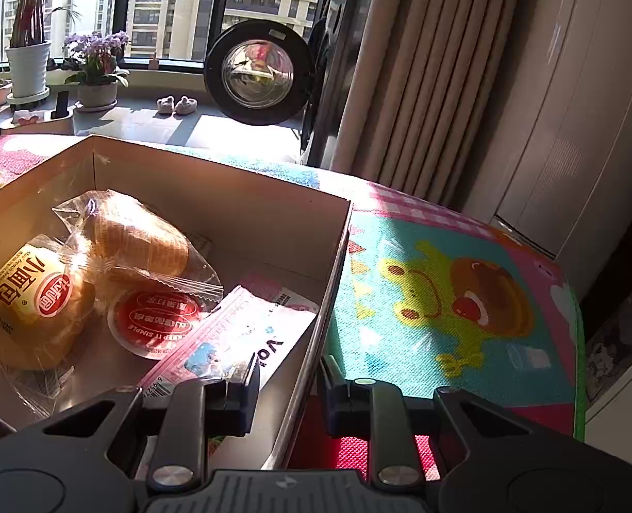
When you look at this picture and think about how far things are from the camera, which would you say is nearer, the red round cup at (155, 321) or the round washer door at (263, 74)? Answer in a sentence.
The red round cup sits closer.
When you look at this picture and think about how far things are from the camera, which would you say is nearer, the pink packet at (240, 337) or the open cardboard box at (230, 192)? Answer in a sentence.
The pink packet sits closer.
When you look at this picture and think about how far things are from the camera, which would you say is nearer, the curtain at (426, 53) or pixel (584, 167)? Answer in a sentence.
Pixel (584, 167) sits closer.
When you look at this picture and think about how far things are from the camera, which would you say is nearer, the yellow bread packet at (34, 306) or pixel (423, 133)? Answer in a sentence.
The yellow bread packet at (34, 306) sits closer.
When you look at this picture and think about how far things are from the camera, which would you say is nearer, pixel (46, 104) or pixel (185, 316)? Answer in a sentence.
Pixel (185, 316) sits closer.
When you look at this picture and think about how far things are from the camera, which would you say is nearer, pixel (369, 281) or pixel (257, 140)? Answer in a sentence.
Pixel (369, 281) sits closer.
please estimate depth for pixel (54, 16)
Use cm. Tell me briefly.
Approximately 179.6 centimetres.
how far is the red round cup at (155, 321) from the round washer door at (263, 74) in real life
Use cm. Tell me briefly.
Best guess: 170.8 centimetres.
